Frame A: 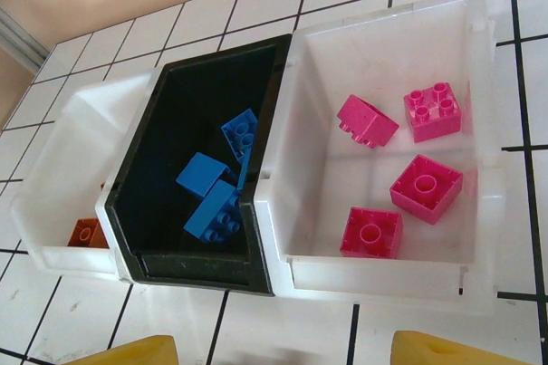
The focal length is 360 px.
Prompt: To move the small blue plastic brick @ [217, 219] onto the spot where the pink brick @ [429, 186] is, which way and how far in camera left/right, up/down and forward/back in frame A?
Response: right: 0.141 m, up: 0.021 m, back: 0.045 m

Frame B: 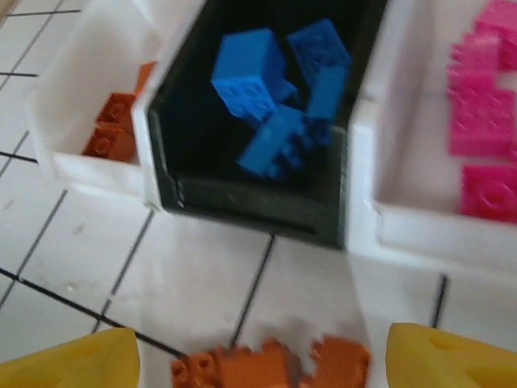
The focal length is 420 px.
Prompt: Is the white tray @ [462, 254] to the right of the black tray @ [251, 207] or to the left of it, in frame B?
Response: right

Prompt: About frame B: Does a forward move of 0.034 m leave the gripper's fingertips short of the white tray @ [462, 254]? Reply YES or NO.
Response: YES

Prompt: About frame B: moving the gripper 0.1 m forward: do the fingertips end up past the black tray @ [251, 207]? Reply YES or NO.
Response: NO

